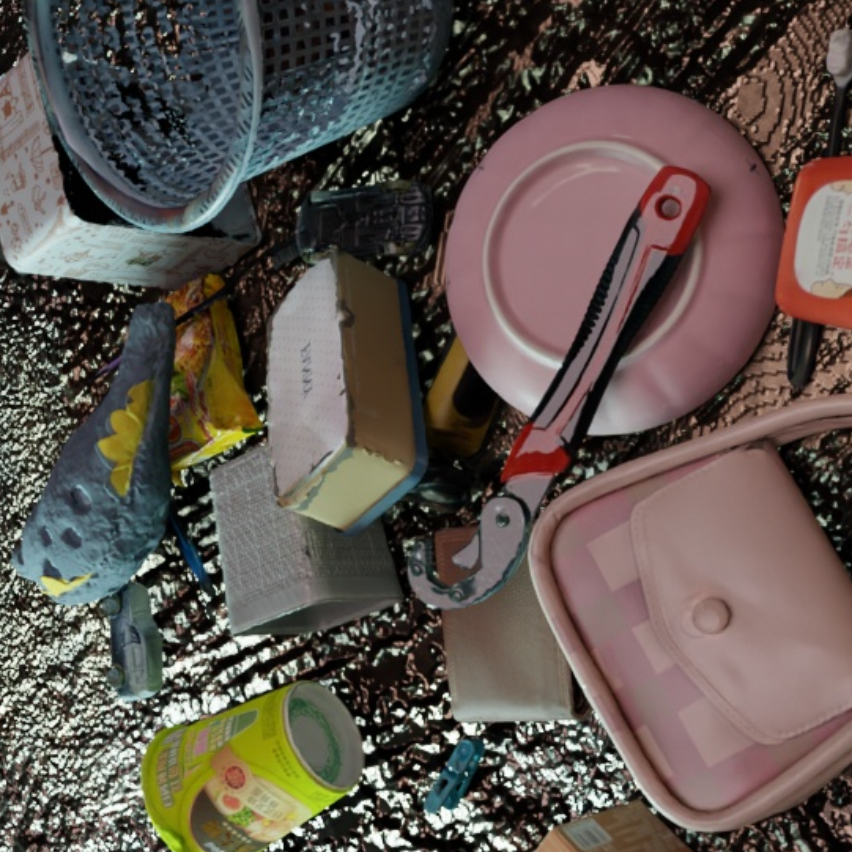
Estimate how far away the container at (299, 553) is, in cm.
94.9
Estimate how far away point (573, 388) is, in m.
0.77
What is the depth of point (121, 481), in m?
1.09
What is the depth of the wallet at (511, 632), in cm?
87.2
